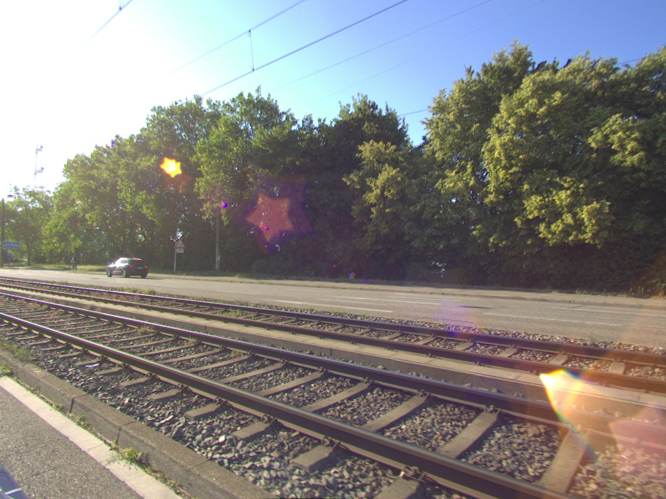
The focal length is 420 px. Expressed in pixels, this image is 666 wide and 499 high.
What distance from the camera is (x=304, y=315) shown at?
404 inches

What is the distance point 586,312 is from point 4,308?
1820cm

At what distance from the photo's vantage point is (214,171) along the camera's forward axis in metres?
31.7

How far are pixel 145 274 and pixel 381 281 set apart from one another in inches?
784

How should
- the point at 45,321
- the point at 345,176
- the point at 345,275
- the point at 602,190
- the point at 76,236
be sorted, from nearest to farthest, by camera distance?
1. the point at 45,321
2. the point at 602,190
3. the point at 345,275
4. the point at 345,176
5. the point at 76,236

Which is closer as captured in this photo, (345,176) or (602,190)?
(602,190)

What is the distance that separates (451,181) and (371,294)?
698 cm

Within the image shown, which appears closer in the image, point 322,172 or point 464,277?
point 464,277

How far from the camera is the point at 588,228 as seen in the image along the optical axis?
2044 cm

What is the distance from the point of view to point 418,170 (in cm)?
2453

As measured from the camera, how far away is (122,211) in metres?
47.3

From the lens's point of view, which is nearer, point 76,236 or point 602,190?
point 602,190

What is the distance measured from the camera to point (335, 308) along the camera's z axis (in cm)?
1318

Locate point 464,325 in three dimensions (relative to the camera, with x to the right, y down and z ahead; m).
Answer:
(2.94, 1.67, 9.50)

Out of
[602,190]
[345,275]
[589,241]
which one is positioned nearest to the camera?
[589,241]

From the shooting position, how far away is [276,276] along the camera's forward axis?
3154cm

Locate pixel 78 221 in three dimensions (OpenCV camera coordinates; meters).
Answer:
(-32.64, -3.48, 51.41)

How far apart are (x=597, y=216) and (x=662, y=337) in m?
9.57

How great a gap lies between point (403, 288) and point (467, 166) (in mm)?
7205

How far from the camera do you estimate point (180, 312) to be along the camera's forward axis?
11.5 m

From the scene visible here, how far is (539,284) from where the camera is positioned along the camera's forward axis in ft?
66.1

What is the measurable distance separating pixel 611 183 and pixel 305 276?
61.9ft

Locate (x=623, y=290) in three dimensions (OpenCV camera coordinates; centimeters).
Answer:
(1183, 164, 1772)
